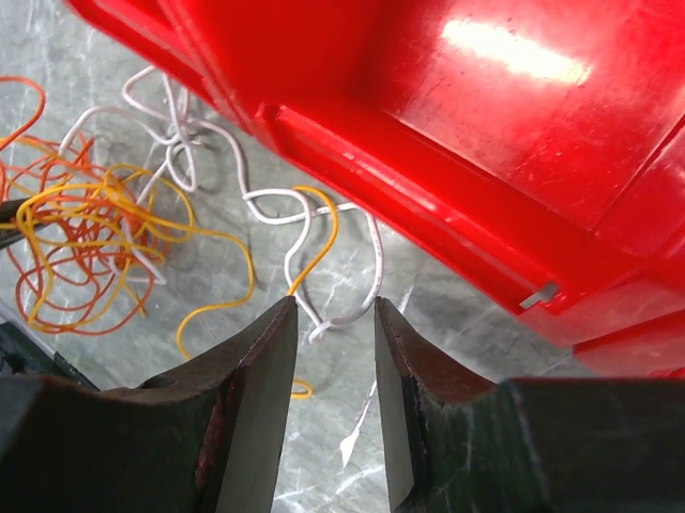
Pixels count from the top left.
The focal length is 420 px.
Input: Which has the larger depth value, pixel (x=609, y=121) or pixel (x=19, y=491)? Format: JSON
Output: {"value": "pixel (x=609, y=121)"}
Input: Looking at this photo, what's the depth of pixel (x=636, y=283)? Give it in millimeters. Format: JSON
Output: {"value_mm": 68}
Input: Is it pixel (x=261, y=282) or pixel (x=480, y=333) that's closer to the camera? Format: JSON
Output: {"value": "pixel (x=480, y=333)"}
